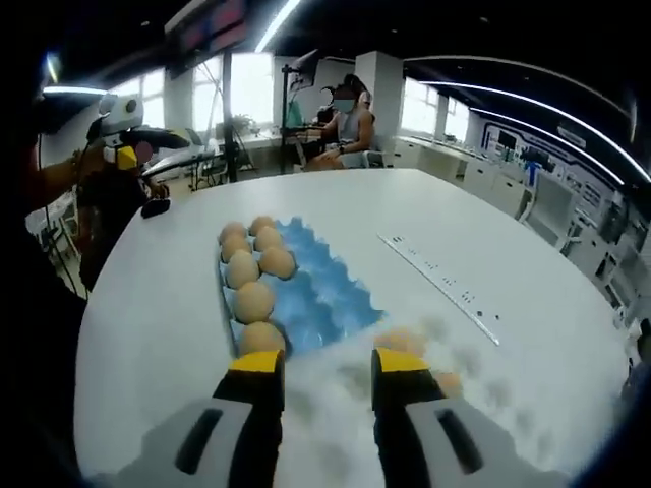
(1) What are the coordinates, in inches, of the brown oval egg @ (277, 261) in a camera-centered frame with axes x forward, y left, z up?
Solution: [9.3, 2.3, -0.5]
